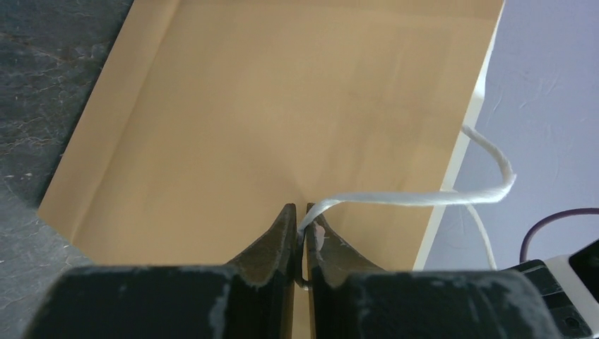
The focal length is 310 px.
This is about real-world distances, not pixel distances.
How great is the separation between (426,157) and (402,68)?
0.05 m

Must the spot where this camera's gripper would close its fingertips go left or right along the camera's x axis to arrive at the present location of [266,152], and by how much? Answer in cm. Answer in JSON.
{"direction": "left", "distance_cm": 2.0}

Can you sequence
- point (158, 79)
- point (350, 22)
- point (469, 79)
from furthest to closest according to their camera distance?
point (158, 79), point (350, 22), point (469, 79)

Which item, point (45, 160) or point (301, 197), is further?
point (45, 160)

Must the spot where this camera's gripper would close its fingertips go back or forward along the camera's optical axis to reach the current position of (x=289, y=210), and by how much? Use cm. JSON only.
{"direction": "back", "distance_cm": 2.2}

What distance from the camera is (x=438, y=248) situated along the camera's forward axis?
30.43 inches

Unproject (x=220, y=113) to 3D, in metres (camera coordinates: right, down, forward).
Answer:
(-0.054, -0.037, 0.197)

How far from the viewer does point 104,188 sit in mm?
227

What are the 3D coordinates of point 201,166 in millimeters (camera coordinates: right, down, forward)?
(-66, -3, 195)

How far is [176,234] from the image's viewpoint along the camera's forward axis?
194mm

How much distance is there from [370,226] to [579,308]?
198mm

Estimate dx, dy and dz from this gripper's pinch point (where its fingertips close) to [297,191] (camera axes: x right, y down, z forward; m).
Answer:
(-0.002, -0.007, 0.017)

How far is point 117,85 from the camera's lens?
241 millimetres

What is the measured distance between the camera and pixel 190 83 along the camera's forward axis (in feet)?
0.69

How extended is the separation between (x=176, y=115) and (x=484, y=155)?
0.67 metres

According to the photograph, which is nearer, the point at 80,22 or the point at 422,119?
the point at 422,119

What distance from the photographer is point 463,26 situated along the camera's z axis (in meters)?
0.15

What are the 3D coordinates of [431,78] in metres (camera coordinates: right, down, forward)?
(0.064, -0.046, 0.152)

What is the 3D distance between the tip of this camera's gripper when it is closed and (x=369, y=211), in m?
0.04

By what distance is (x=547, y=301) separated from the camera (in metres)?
0.23

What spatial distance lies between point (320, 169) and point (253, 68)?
3.18 inches

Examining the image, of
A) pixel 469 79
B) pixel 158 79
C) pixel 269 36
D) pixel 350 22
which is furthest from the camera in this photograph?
pixel 158 79

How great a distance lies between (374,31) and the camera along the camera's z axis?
0.17 meters

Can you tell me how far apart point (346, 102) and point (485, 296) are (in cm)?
14.3

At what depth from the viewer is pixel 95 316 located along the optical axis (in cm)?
3.0

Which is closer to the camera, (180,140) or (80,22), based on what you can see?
(180,140)

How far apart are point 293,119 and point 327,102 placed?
0.071 ft
